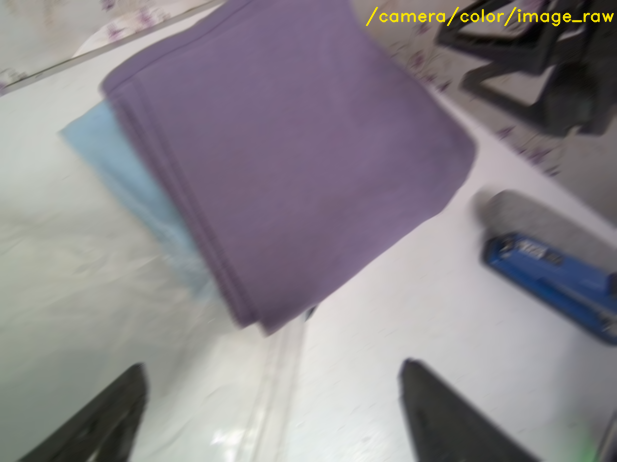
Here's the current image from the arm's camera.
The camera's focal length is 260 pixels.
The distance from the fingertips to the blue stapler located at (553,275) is thirteen inches.
